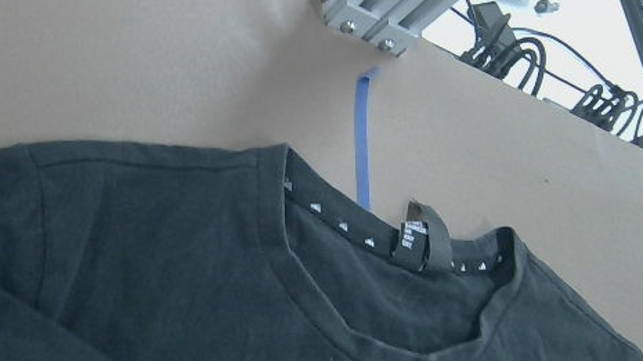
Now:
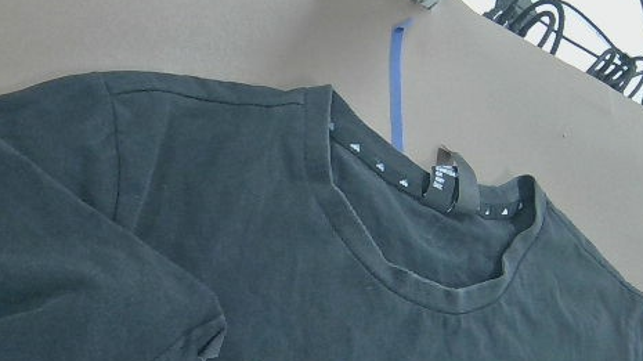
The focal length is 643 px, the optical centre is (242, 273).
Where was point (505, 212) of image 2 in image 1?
[483, 267]
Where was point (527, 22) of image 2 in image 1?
[509, 60]
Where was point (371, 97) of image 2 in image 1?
[335, 152]
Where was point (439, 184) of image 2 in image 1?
[407, 242]
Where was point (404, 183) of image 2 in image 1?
[370, 242]
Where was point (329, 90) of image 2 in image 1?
[285, 149]
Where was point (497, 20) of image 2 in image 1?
[476, 59]
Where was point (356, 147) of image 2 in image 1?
[316, 207]
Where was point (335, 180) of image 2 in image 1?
[292, 244]
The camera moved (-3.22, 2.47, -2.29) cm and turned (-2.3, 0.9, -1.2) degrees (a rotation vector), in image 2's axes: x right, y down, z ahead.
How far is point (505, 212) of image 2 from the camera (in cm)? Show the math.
In image 1: (483, 267)
Lens distortion: small
Without the rotation = (483, 267) rotated by (2.3, -0.9, 1.2) degrees = (472, 246)
Shift in y = 246 - 212 = 34 px
Pixels from centre = 246 - 273 = -27 px
Depth = (focal length * move down - pixels from centre * move ahead) / shift = (643 * 2.47 - (-27) * (-2.29)) / 34 = (1588.21 - 61.83) / 34 = 1526.38 / 34 = 44.9 cm
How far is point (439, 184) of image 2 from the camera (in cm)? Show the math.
In image 1: (407, 242)
Lens distortion: small
Without the rotation = (407, 242) rotated by (2.3, -0.9, 1.2) degrees = (398, 220)
Shift in x = 398 - 439 = -41 px
Pixels from centre = 398 - 242 = 156 px
Depth = (focal length * move right - pixels from centre * move ahead) / shift = (643 * (-3.22) - 156 * (-2.29)) / (-41) = (-2070.46 - (-357.24)) / (-41) = -1713.22 / (-41) = 41.8 cm
